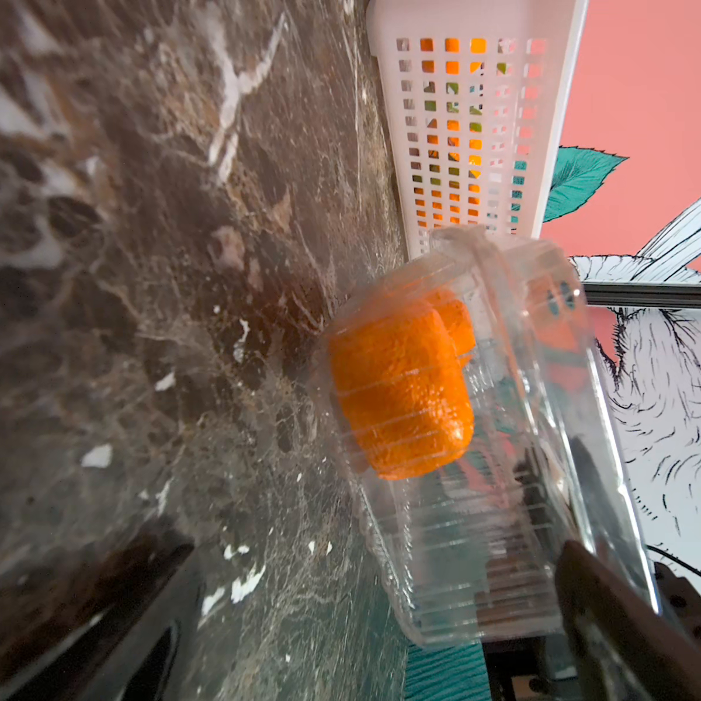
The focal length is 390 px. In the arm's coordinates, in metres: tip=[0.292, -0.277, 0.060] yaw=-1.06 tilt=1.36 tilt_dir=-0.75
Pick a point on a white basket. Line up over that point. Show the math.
White basket: pixel (476, 62)
Spot straight below the gripper: (199, 533)
Offset right in the image ~ 0.149 m
Offset up in the image ~ 0.166 m
Image right, in the arm's axes = (cos(yaw), sin(yaw)) = (cos(-1.06), sin(-1.06)) = (0.489, -0.872)
Image up, in the arm's axes = (-sin(yaw), cos(yaw)) = (0.872, 0.489)
Move = offset right * image right + offset up * image up = 0.149 * (0.489, -0.872) + 0.166 * (0.872, 0.489) = (0.218, -0.049) m
Goal = tip + move = (0.292, -0.277) + (0.218, -0.049) = (0.510, -0.326) m
Distance to move = sqrt(0.218**2 + (-0.049)**2) = 0.223 m
Lined up to begin with (within 0.02 m)? 0.223 >= 0.02, so no
